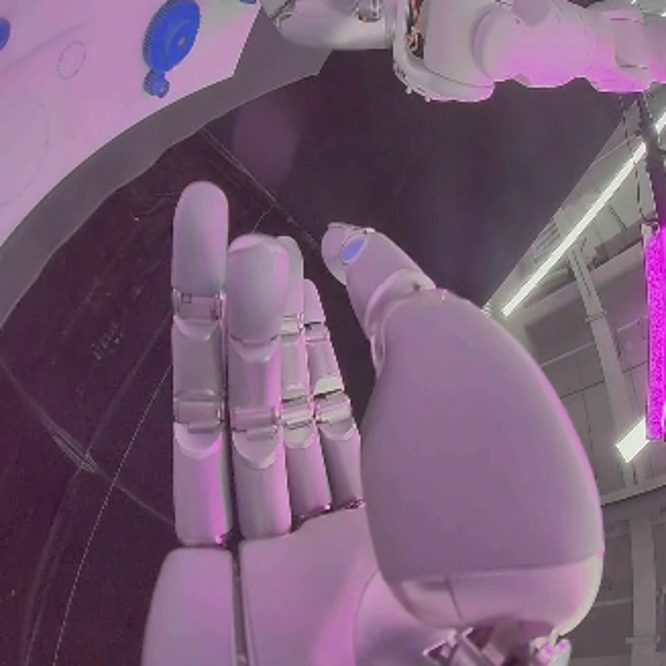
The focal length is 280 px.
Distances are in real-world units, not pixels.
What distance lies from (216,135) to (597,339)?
8.938 feet

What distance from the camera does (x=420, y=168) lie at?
3.121ft

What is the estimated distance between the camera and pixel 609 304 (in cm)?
176.3

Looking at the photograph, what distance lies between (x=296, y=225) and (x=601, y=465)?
2842 mm

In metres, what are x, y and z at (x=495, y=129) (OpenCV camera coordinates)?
(0.627, -0.676, 0.861)

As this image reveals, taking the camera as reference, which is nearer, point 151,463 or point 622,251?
point 151,463

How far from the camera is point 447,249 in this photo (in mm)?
1120

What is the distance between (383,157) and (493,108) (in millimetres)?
487

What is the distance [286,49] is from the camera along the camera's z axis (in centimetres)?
39.9

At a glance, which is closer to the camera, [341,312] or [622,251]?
[341,312]

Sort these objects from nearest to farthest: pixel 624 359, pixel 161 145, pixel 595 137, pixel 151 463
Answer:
pixel 161 145 < pixel 151 463 < pixel 595 137 < pixel 624 359

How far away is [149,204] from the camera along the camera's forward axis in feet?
2.26

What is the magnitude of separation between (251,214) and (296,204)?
0.599 ft

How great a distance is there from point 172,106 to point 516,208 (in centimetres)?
128.3

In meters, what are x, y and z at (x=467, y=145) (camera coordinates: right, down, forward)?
(0.508, -0.607, 0.903)

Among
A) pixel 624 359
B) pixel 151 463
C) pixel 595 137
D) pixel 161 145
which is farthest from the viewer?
pixel 624 359

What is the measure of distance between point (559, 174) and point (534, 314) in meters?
2.02

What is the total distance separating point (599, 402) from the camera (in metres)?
1.69

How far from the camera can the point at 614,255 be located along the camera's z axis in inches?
75.60

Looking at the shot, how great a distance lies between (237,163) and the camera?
883 mm

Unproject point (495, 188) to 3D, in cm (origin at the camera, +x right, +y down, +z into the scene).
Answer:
(67.9, -51.1, 97.6)

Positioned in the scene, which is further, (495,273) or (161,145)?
(495,273)

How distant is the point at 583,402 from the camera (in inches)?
71.90
